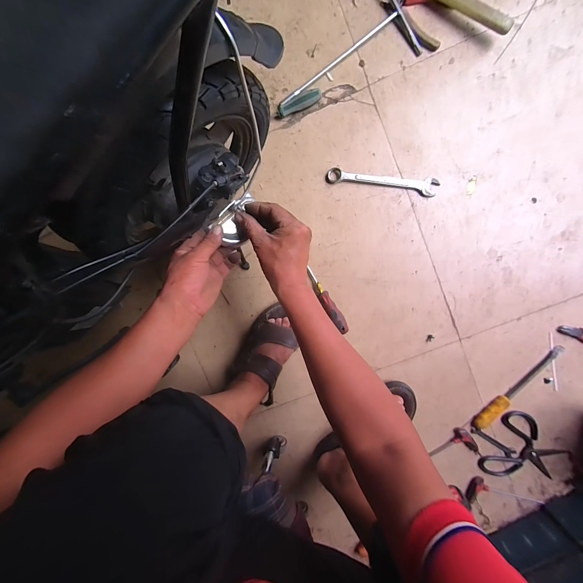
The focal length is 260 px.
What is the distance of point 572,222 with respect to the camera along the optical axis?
57.9cm

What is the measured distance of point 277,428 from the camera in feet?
2.17

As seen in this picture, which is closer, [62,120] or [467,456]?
[62,120]

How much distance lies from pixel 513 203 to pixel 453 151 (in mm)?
176

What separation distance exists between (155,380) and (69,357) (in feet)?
0.80

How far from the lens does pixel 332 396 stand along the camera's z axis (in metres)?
0.35

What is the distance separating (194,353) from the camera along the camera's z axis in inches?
25.90

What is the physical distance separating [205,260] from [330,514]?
0.77 meters

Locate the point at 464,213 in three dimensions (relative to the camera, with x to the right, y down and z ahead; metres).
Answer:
(0.384, -0.173, 0.585)

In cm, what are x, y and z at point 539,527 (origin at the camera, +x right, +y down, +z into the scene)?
(60.4, 57.5, 64.2)

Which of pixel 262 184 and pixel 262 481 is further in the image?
pixel 262 184

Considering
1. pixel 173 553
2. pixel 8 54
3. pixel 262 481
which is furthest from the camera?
pixel 262 481

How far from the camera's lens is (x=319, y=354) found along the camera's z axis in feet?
1.17

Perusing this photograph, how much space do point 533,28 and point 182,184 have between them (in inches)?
30.97

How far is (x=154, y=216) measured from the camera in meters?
0.39

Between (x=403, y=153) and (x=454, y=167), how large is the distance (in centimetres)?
11.6

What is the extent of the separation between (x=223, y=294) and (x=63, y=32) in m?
0.52

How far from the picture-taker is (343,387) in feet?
1.11

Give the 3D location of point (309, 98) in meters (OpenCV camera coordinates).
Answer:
(0.038, -0.402, 0.548)

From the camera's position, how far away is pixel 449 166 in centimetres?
57.4

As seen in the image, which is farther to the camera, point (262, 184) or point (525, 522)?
point (525, 522)

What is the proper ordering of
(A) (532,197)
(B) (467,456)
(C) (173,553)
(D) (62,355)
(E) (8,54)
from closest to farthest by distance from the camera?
1. (E) (8,54)
2. (C) (173,553)
3. (D) (62,355)
4. (A) (532,197)
5. (B) (467,456)

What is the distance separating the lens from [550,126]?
560mm
